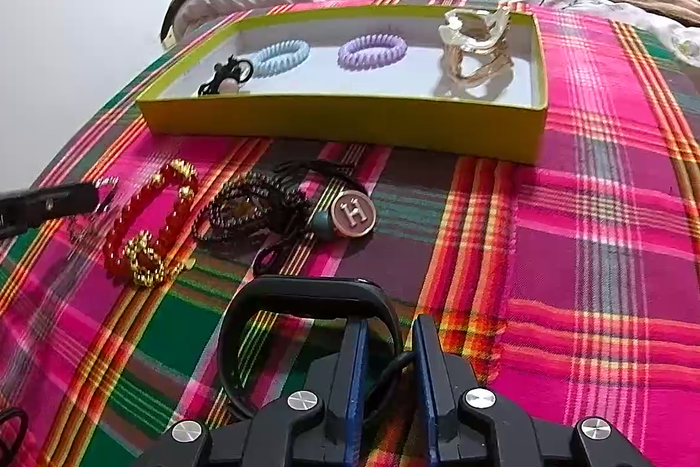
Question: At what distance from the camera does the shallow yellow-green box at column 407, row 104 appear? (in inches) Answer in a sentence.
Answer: The distance between the lens and the shallow yellow-green box at column 407, row 104 is 6.9in.

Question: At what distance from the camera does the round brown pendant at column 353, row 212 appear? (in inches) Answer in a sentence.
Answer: The distance between the lens and the round brown pendant at column 353, row 212 is 6.3in.

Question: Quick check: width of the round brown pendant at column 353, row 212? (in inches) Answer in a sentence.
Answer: The physical width of the round brown pendant at column 353, row 212 comes out to 0.8in.

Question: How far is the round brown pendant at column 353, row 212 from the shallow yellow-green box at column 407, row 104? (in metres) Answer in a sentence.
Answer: A string stretched from the round brown pendant at column 353, row 212 to the shallow yellow-green box at column 407, row 104 would measure 0.060m.

